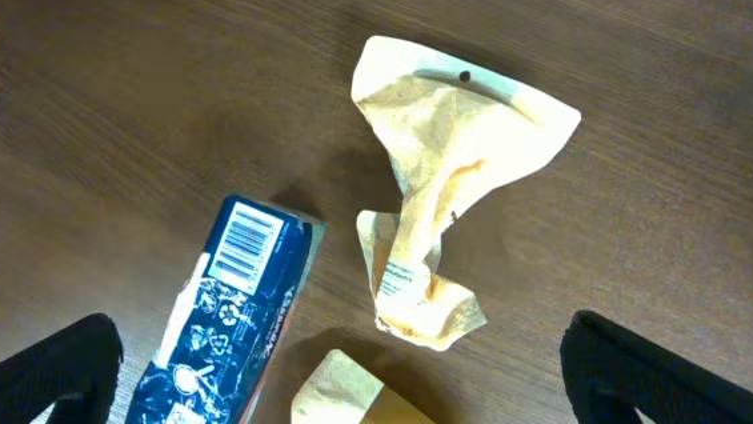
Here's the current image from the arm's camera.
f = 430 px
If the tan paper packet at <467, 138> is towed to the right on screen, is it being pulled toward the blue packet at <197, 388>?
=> no
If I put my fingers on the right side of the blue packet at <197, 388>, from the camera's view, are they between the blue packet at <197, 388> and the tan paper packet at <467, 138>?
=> yes
